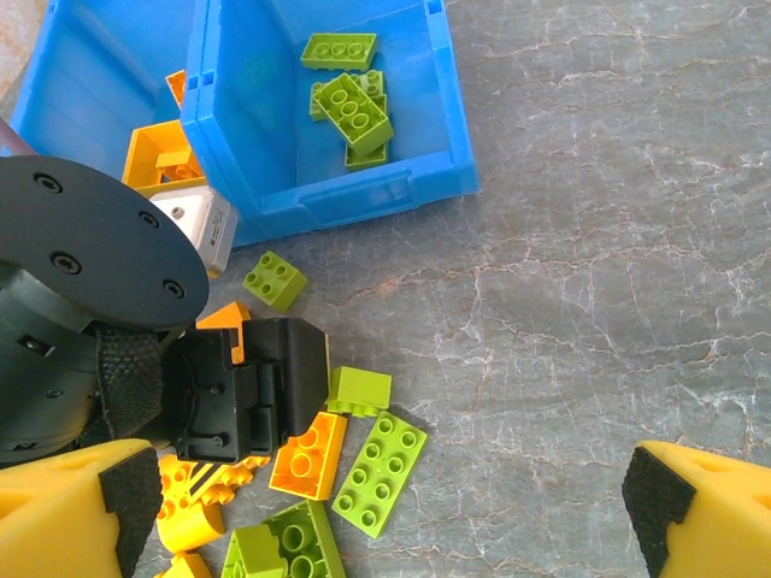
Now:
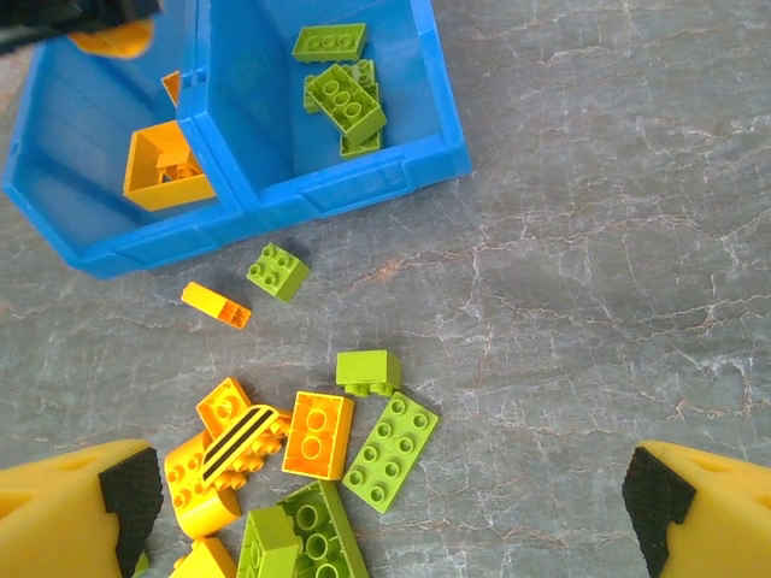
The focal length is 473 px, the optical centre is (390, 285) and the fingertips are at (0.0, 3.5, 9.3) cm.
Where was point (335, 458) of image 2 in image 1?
[325, 477]
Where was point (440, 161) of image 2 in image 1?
[447, 179]
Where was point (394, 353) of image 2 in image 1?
[390, 371]
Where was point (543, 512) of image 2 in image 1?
[537, 544]
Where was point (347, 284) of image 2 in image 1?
[345, 297]
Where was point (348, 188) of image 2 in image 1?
[352, 200]
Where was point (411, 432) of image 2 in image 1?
[400, 452]
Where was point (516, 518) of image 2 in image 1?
[508, 549]
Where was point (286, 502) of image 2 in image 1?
[272, 521]
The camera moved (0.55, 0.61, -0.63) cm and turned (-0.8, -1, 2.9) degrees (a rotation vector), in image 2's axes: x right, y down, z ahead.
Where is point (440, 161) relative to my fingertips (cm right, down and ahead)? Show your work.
In image 1: (447, 179)
Lens distortion: small
With the camera's turn undone = (447, 179) rotated by (0.8, 1, -2.9) degrees = (450, 169)
Parallax in x = 450 - 440 = 10 px
Pixels from centre = 450 - 390 = 60 px
Depth = (focal length × move right - pixels from centre × move ahead) / parallax = (473 × 0.55 - 60 × (-0.63)) / 10 = (260.15 - (-37.8)) / 10 = 297.95 / 10 = 29.8 cm
Right of the camera = (x - centre x) × depth / focal length = (440 - 390) × 29.8 / 473 = 3.2 cm
Down from the camera = (y - centre y) × depth / focal length = (161 - 285) × 29.8 / 473 = -7.8 cm
Offset = (right, down, depth) - fingertips = (3.2, -7.8, 29.8) - (0.0, 3.5, 9.3) = (3.2, -11.3, 20.5) cm
Between the fingers? no
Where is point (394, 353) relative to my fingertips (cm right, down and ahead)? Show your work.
In image 1: (390, 371)
Lens distortion: small
With the camera's turn undone = (390, 371) rotated by (0.8, 1, -2.9) degrees = (402, 364)
Parallax in y = 364 - 353 = 11 px
Pixels from centre = 364 - 285 = 79 px
Depth = (focal length × move down - pixels from centre × move ahead) / parallax = (473 × 0.61 - 79 × (-0.63)) / 11 = (288.53 - (-49.77)) / 11 = 338.3 / 11 = 30.8 cm
Right of the camera = (x - centre x) × depth / focal length = (394 - 390) × 30.8 / 473 = 0.3 cm
Down from the camera = (y - centre y) × depth / focal length = (353 - 285) × 30.8 / 473 = 4.4 cm
Offset = (right, down, depth) - fingertips = (0.3, 4.4, 30.8) - (0.0, 3.5, 9.3) = (0.3, 0.9, 21.5) cm
Between the fingers? no
